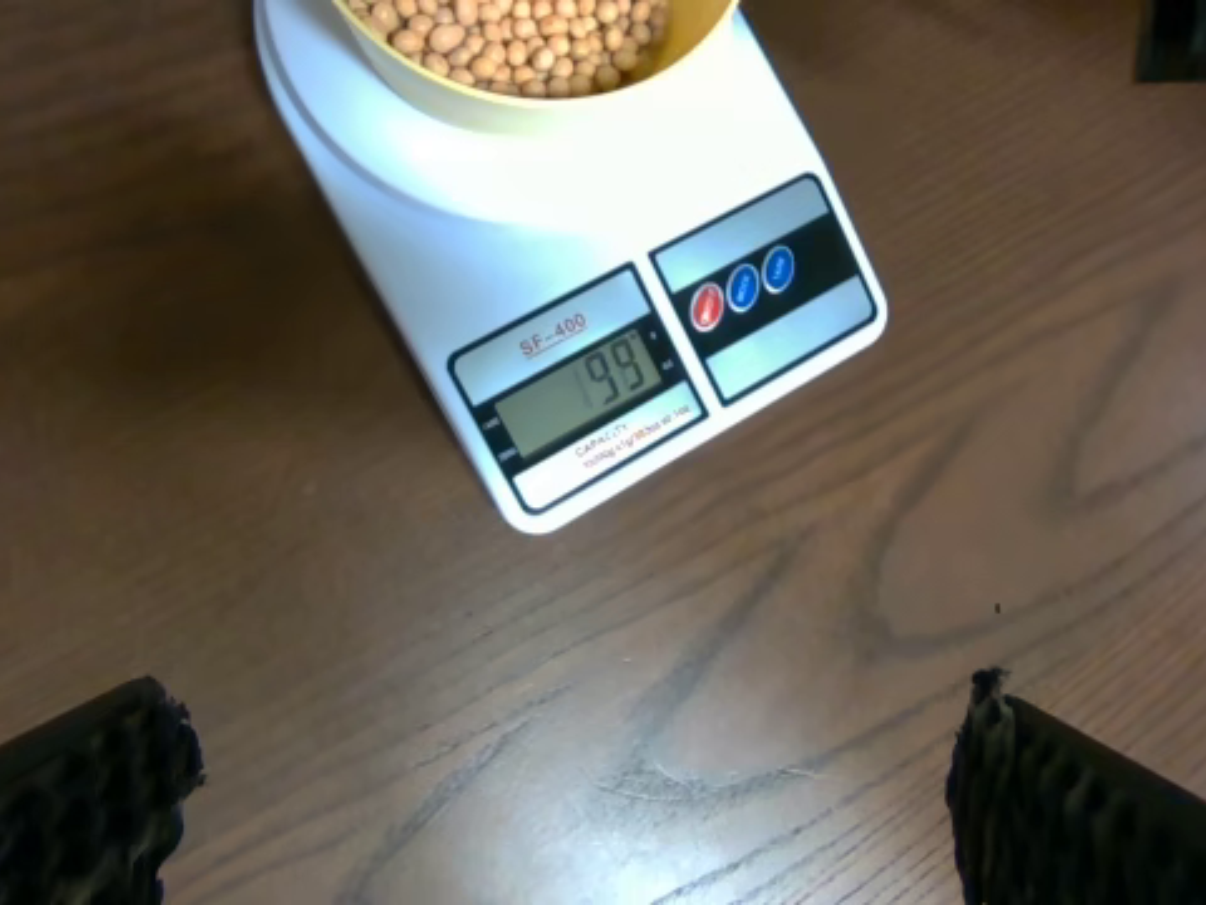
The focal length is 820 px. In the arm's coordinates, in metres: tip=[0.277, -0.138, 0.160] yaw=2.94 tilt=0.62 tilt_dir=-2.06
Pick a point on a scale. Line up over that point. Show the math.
Scale: at (619, 300)
Where the gripper would land: (471, 631)
Gap right in the image ≈ 0.040 m
Gap up in the image ≈ 0.102 m
Image right, in the arm's axes = (cos(yaw), sin(yaw)) = (cos(2.94), sin(2.94)) = (-0.980, 0.200)
Image up, in the arm's axes = (-sin(yaw), cos(yaw)) = (-0.200, -0.980)
Move = gap right · image right + gap up · image up = 0.040 · (-0.980, 0.200) + 0.102 · (-0.200, -0.980) = (-0.060, -0.092) m
Goal = tip + move = (0.277, -0.138) + (-0.060, -0.092) = (0.217, -0.230) m
Distance to move = √((-0.060)² + (-0.092)²) = 0.110 m
Lined up before the move (within 0.02 m)? 0.110 ≥ 0.02, so no
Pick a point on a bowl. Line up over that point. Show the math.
Bowl: at (468, 109)
Where the gripper would land: (471, 631)
Gap right in the image ≈ -0.010 m
Gap up in the image ≈ 0.132 m
Image right, in the arm's axes = (cos(yaw), sin(yaw)) = (cos(2.94), sin(2.94)) = (-0.980, 0.200)
Image up, in the arm's axes = (-sin(yaw), cos(yaw)) = (-0.200, -0.980)
Move = gap right · image right + gap up · image up = -0.010 · (-0.980, 0.200) + 0.132 · (-0.200, -0.980) = (-0.017, -0.131) m
Goal = tip + move = (0.277, -0.138) + (-0.017, -0.131) = (0.260, -0.269) m
Distance to move = √((-0.017)² + (-0.131)²) = 0.132 m
Lined up before the move (within 0.02 m)? 0.132 ≥ 0.02, so no
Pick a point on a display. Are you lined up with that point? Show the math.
Display: at (609, 375)
Where the gripper would land: (471, 631)
Gap right in the image ≈ 0.039 m
Gap up in the image ≈ 0.079 m
Image right, in the arm's axes = (cos(yaw), sin(yaw)) = (cos(2.94), sin(2.94)) = (-0.980, 0.200)
Image up, in the arm's axes = (-sin(yaw), cos(yaw)) = (-0.200, -0.980)
Move = gap right · image right + gap up · image up = 0.039 · (-0.980, 0.200) + 0.079 · (-0.200, -0.980) = (-0.054, -0.070) m
Goal = tip + move = (0.277, -0.138) + (-0.054, -0.070) = (0.223, -0.208) m
Distance to move = √((-0.054)² + (-0.070)²) = 0.088 m
Lined up (within 0.02 m)? 0.088 ≥ 0.02, so no
